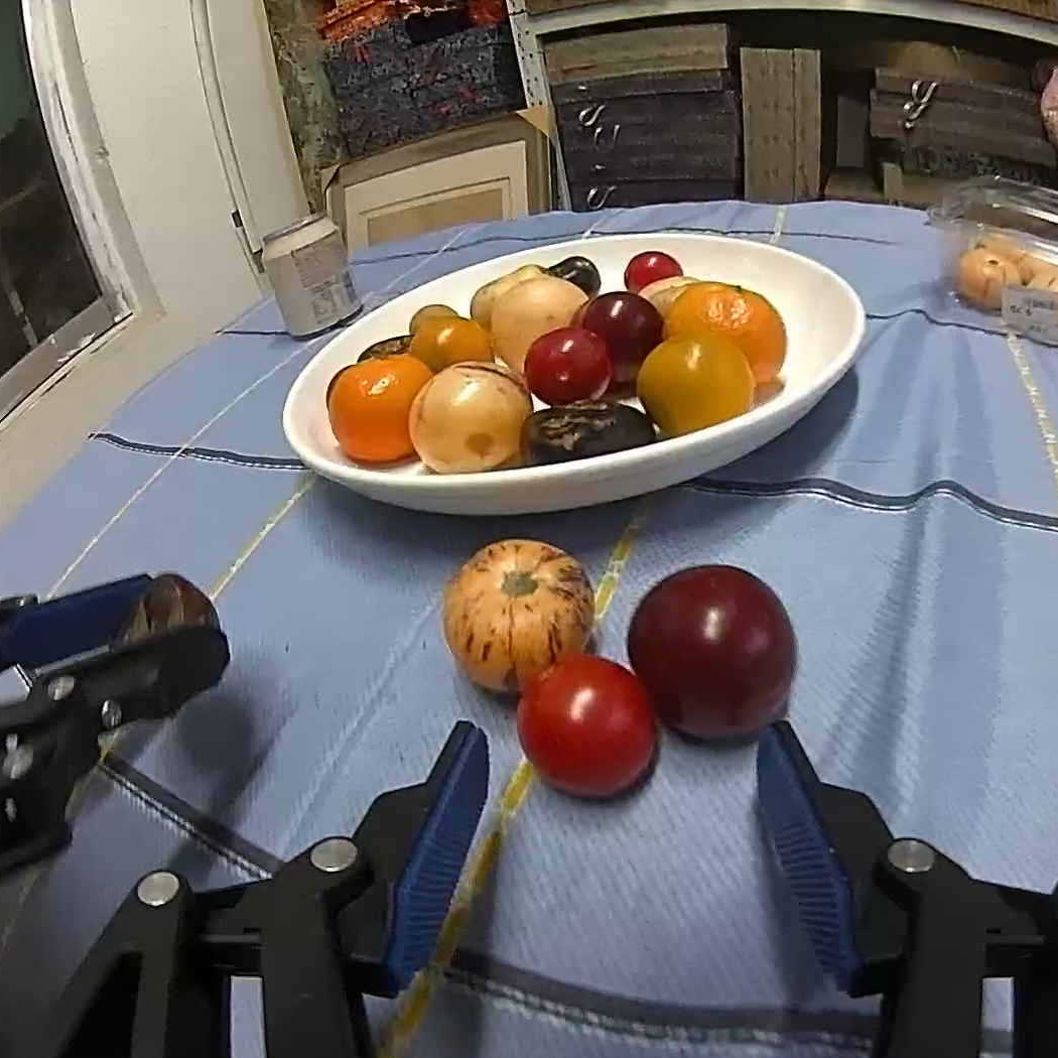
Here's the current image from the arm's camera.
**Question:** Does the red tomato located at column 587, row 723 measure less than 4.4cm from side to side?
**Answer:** yes

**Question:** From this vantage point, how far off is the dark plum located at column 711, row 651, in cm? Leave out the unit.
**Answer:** 12.8

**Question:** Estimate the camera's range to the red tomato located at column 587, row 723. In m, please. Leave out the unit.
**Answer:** 0.126

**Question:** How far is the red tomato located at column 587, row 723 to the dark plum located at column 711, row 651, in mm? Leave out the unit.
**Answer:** 30

